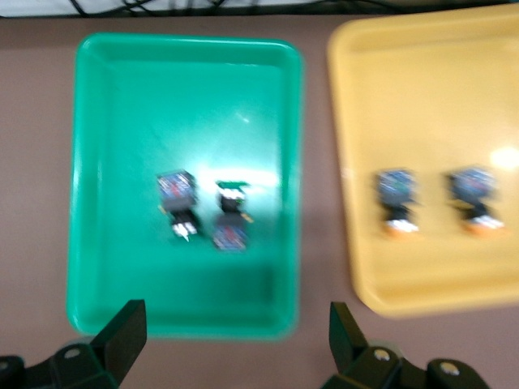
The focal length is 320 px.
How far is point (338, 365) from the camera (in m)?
0.13
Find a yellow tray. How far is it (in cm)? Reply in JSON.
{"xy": [426, 84], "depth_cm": 38.0}
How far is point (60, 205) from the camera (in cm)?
36.7
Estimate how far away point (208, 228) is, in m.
0.37
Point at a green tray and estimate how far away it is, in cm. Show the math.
Location: (208, 107)
Endpoints: (181, 336), (190, 37)
Apparent size = √((190 − 181)² + (336 − 37)²) = 299 px
True size ≈ 33.3 cm
Distance from the camera = focal length × true size ÷ apparent size = 320 × 33.3 ÷ 299 = 35.6 cm
